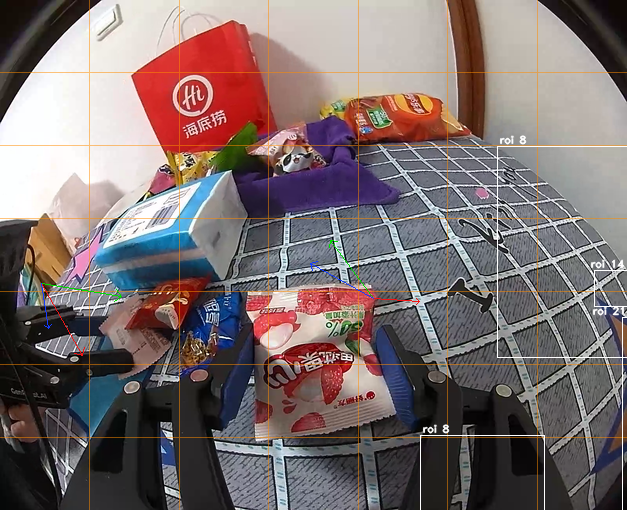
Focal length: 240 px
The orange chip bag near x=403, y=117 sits 11.7 in from the camera.
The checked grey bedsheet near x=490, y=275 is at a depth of 5.2 in.
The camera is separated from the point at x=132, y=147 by 17.4 in.
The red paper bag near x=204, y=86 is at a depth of 11.9 in.
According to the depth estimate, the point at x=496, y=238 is 6.0 in from the camera.
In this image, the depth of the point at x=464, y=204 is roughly 7.3 in.
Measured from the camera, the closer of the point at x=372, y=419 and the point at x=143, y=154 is the point at x=372, y=419.
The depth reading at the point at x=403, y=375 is 3.0 in.
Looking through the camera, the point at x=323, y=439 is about 3.6 in away.
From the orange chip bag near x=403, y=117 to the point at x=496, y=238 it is 9.7 in.
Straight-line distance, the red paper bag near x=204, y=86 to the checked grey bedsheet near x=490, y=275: 19.0 in.
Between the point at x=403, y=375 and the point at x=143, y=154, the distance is 28.3 in.
